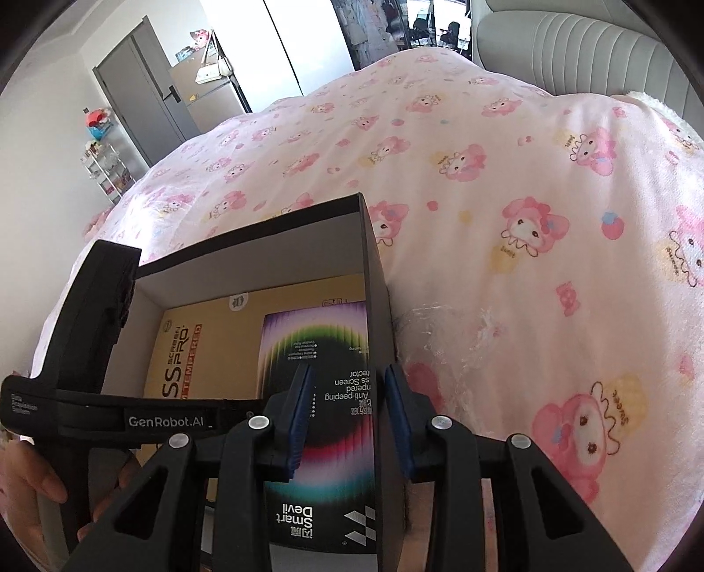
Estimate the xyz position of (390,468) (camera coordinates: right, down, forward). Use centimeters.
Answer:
(2.0, 7.8, 10.8)

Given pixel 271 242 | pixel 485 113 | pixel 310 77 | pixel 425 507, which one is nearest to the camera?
pixel 425 507

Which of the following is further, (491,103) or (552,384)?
(491,103)

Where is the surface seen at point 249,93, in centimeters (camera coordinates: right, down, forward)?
(-68.2, -142.7, 137.6)

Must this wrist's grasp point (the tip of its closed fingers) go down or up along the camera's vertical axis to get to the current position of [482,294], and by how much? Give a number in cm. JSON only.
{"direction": "up", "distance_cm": 4.2}

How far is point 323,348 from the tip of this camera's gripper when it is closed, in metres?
0.072

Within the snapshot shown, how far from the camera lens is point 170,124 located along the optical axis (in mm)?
1736

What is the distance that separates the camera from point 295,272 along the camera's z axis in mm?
249

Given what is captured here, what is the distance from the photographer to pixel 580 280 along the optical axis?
160mm

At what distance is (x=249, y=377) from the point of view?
0.219m

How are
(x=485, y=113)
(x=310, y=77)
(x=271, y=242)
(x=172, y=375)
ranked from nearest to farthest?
1. (x=271, y=242)
2. (x=172, y=375)
3. (x=485, y=113)
4. (x=310, y=77)

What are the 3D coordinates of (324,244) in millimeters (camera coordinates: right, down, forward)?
(-20, -46, 222)

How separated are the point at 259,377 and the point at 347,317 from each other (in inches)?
3.30

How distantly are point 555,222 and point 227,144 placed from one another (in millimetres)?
906

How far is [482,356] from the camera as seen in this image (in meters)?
0.179

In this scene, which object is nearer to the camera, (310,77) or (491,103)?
(491,103)

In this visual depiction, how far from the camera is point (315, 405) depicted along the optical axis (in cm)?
17.5

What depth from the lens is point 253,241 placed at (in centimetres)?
21.4

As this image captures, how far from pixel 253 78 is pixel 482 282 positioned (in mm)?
1967

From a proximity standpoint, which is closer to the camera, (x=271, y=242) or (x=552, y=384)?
(x=552, y=384)

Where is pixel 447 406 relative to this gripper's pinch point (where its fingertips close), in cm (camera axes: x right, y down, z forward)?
(6.8, 3.7, 4.1)

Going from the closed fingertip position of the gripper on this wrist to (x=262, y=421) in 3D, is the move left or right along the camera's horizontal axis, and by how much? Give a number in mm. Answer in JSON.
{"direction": "left", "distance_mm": 29}

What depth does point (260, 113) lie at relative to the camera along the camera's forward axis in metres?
0.787

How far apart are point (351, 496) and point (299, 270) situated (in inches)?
7.56

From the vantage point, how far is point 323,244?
0.222 metres

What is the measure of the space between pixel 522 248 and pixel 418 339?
13.1 centimetres

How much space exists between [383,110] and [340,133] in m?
0.123
